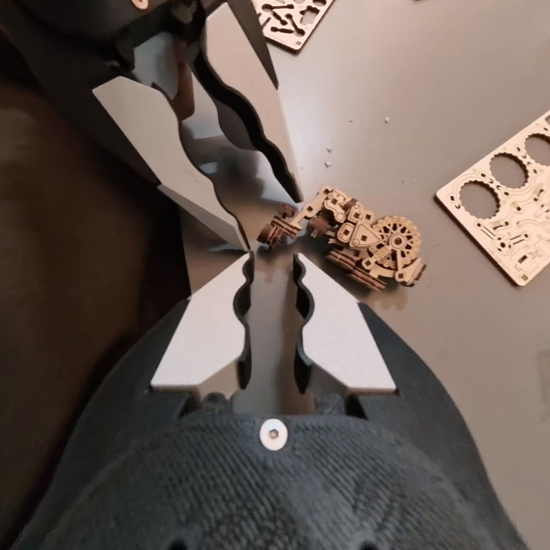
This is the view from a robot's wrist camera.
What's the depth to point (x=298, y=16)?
21.1 cm
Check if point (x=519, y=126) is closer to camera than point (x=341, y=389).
nope
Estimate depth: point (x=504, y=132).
19.9 cm
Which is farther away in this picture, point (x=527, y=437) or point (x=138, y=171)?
point (x=527, y=437)
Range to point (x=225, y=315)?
8.6 cm
